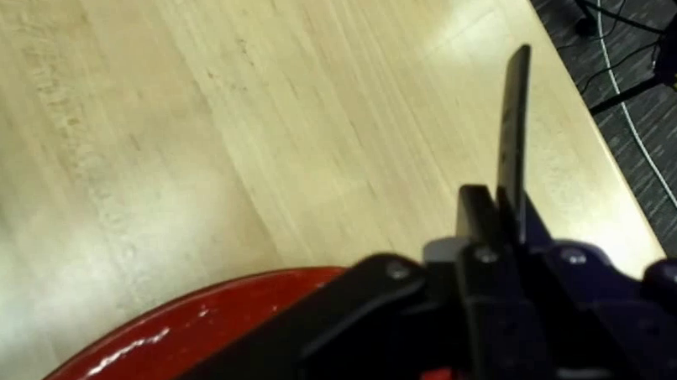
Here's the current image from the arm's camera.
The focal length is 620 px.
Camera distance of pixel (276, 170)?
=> 247 mm.
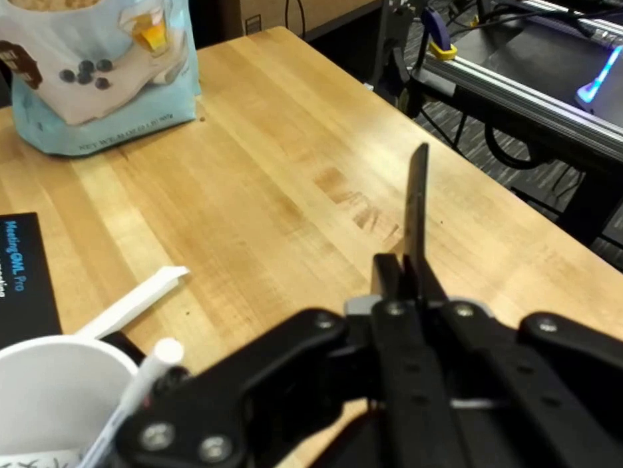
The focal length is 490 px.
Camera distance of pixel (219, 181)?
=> 406 mm.
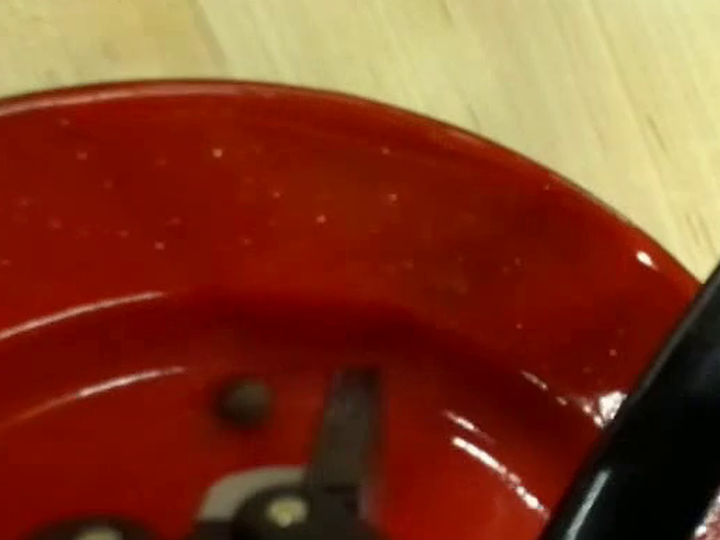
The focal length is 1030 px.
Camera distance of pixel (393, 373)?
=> 196 mm.
